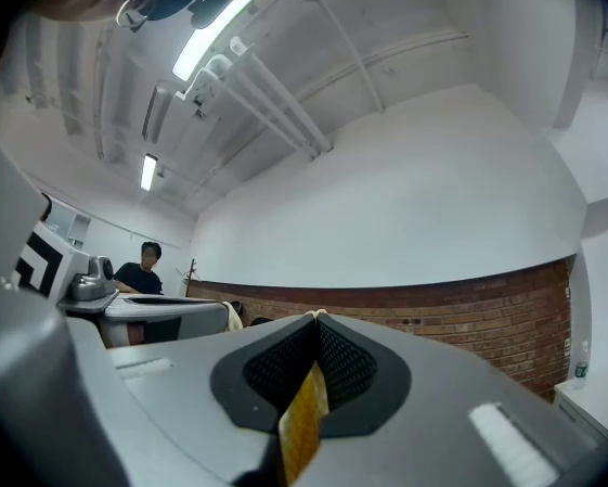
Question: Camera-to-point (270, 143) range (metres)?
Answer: Around 1.89 m.

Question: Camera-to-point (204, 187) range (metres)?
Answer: Around 2.81 m.

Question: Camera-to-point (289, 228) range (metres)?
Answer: Around 1.58 m.

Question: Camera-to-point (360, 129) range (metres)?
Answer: Around 1.37 m.

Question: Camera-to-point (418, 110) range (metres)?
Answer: Around 1.00 m.

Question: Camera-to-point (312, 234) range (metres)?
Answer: Around 1.38 m.

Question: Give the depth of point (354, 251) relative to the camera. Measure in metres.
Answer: Around 1.10 m.

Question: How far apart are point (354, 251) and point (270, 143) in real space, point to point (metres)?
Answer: Around 1.75 m.

